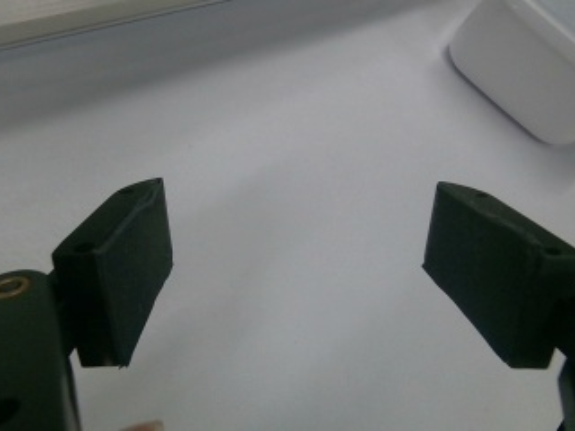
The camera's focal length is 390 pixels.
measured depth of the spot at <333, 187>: 8 in
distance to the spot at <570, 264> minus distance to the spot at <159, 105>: -5 in
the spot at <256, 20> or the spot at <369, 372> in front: the spot at <369, 372>
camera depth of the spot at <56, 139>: 7 in
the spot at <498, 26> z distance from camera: 10 in
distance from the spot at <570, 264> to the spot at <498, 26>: 10 in
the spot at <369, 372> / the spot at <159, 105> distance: 6 in
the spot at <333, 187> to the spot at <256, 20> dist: 5 in
